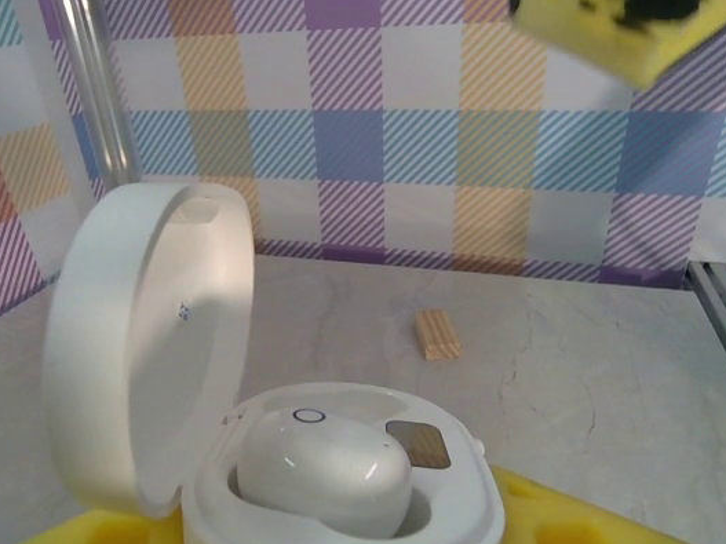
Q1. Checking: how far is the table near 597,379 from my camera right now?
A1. approx. 43.7 cm

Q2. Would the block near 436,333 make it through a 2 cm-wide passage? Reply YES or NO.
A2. NO

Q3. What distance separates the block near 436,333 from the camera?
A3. approx. 48.2 cm

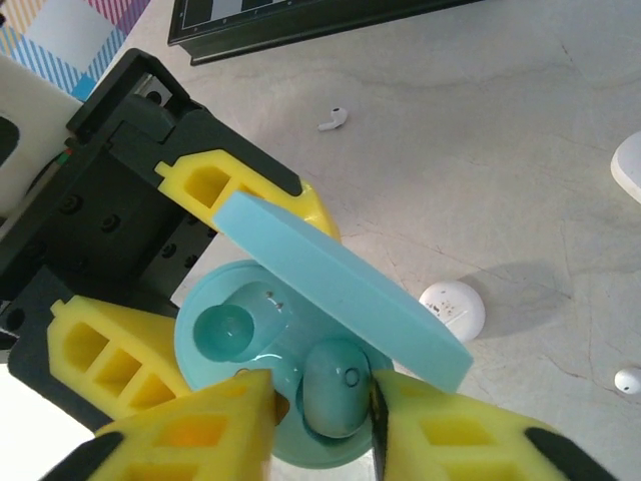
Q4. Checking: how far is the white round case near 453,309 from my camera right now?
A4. approx. 29.3 cm

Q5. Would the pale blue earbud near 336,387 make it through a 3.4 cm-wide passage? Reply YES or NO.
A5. YES

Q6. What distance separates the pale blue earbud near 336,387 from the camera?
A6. approx. 8.7 cm

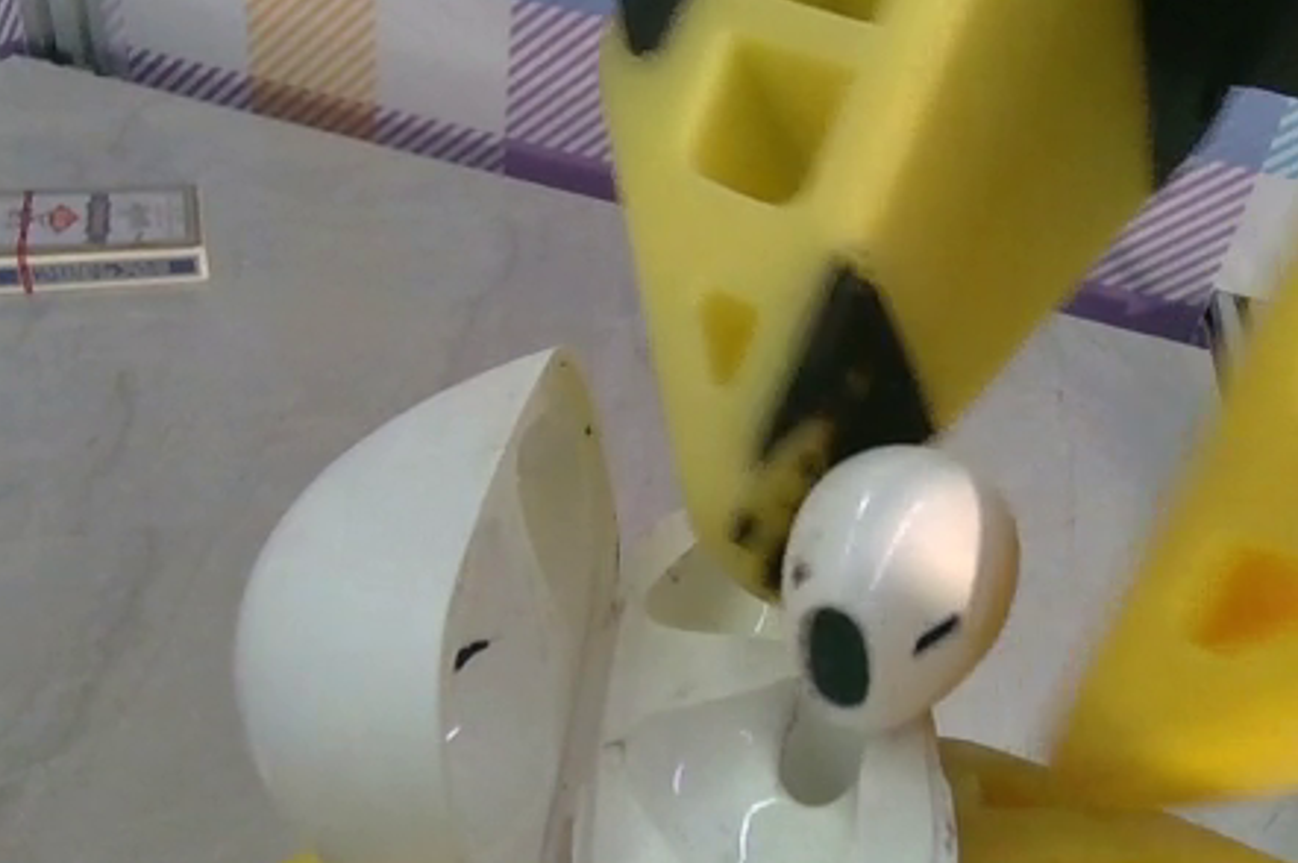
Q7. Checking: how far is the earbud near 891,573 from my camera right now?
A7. approx. 5.9 cm

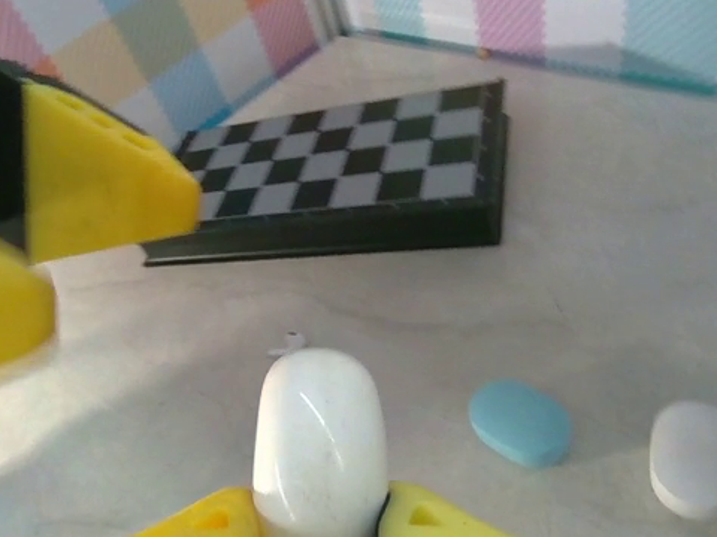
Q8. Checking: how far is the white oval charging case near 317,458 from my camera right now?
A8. approx. 8.2 cm

